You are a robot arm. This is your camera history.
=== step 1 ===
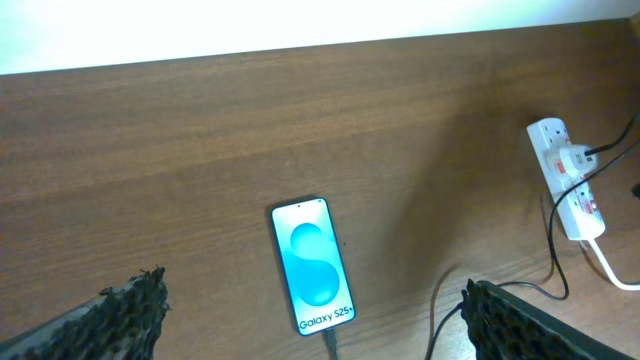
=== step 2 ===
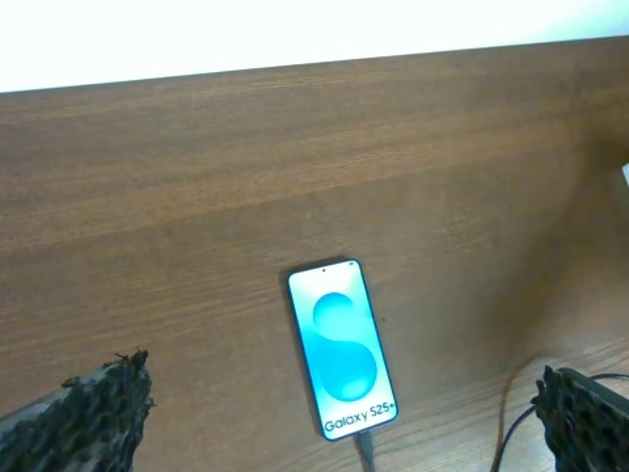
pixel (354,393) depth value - 39.7 centimeters
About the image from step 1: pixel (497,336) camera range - 8.3 centimeters
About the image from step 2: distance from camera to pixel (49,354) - 37.2 centimeters
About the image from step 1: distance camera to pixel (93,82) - 39.6 centimeters
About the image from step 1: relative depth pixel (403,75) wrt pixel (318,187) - 8.3 centimeters
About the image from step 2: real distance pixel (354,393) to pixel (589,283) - 31.7 centimeters
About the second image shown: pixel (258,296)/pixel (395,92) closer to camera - Pixel (258,296)
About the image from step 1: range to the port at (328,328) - 39.4 centimeters
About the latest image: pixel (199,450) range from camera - 37.3 centimeters
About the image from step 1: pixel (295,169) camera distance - 43.9 centimeters
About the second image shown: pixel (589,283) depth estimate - 48.1 centimeters
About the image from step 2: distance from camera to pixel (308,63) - 48.3 centimeters
